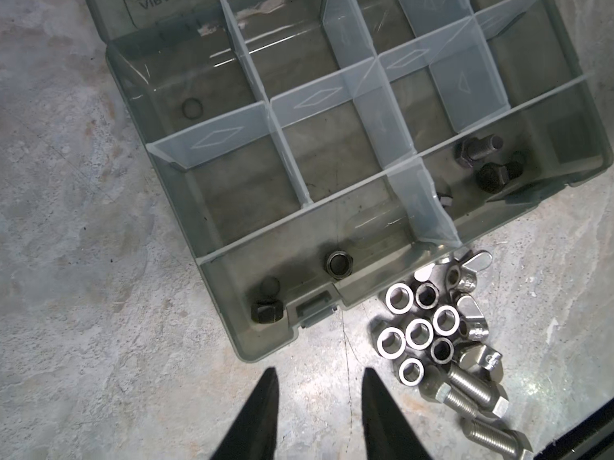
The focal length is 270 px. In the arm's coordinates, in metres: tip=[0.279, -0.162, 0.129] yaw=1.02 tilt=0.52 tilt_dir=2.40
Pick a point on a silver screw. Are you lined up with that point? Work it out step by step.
Silver screw: pixel (509, 442)
Spot straight below the gripper: (303, 317)
Error right in the picture ≈ 0.169 m
Error up in the picture ≈ -0.109 m
Picture right, in the arm's axes = (cos(yaw), sin(yaw)) = (cos(1.02), sin(1.02)) = (0.523, 0.852)
Picture up, in the arm's axes = (-sin(yaw), cos(yaw)) = (-0.852, 0.523)
Move = error right × picture right + error up × picture up = 0.169 × (0.523, 0.852) + (-0.109) × (-0.852, 0.523) = (0.181, 0.087) m
New position = tip + move = (0.279, -0.162) + (0.181, 0.087) = (0.460, -0.075) m
Length of the move = √(0.181² + 0.087²) = 0.201 m
Lined up (within 0.02 m)? 0.201 ≥ 0.02, so no
